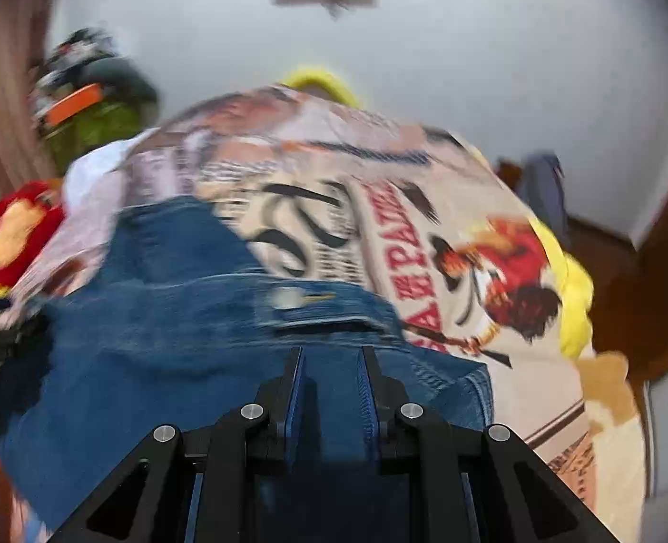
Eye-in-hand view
Calculate the distance from the spot at (493, 476) to the spot at (505, 360). Answer in centimetres. Leave out the unit.
18.7
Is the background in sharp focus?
No, the background is soft and blurry.
Can you tell how far the pale wall @ (472, 53) is from the camera? Answer in centimetres. Leave out the unit.
84.7
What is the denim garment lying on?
It's lying on a printed fabric cover with lettering and pictures on it.
How long would a straight line from the pale wall @ (472, 53) to the spot at (359, 251) be? Answer in centimetres. Leave out the unit.
120.0
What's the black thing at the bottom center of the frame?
It's the gripper, with two black fingers pointing up into the view.
